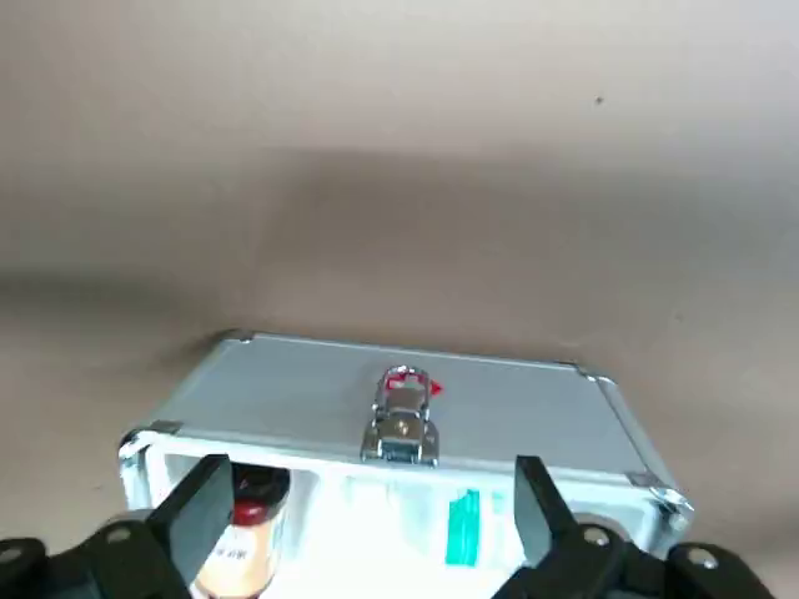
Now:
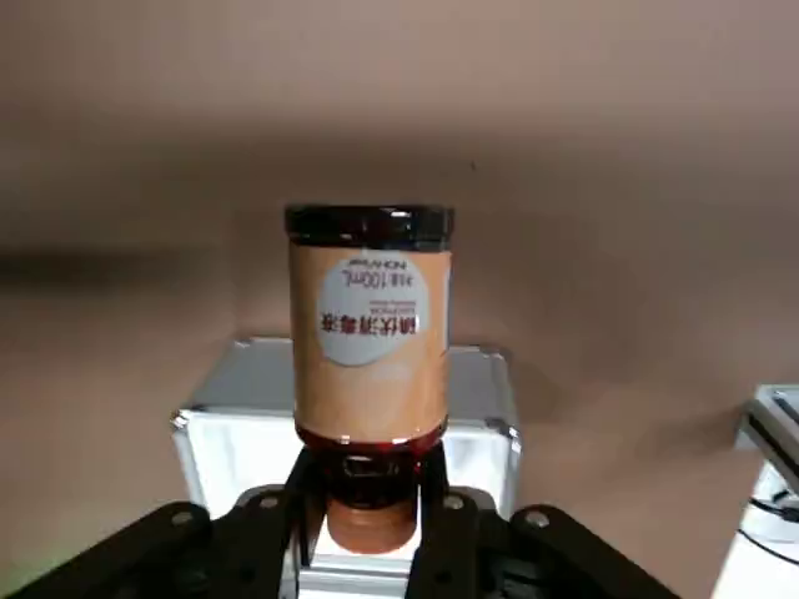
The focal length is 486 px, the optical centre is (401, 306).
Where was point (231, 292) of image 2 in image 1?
[228, 265]
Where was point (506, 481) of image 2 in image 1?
hidden
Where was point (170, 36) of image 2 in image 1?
out of view
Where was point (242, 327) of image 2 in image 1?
[238, 318]
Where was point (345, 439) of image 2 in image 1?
moved
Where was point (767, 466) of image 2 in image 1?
out of view
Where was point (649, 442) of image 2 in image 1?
[795, 522]
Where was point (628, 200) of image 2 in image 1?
out of view
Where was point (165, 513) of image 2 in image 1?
on the gripper
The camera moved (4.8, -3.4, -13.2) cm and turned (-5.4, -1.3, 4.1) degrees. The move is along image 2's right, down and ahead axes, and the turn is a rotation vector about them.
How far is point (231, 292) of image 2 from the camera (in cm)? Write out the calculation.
Match in image 1: (228, 265)
Lens distortion: small
With the camera's turn undone = (228, 265) rotated by (5.4, 1.3, -4.1) degrees = (234, 231)
Shift in y = 231 - 292 = -61 px
Pixels from centre = 231 - 306 = -75 px
Depth = (focal length · move down - pixels from centre · move ahead) / shift = (486 · (-3.4) - (-75) · (-13.2)) / (-61) = (-1652.4 - 990) / (-61) = -2642.4 / (-61) = 43.3 cm
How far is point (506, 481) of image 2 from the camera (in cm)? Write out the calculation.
Match in image 1: hidden, so can't triangulate
Depth by eye ≈ 36.0 cm
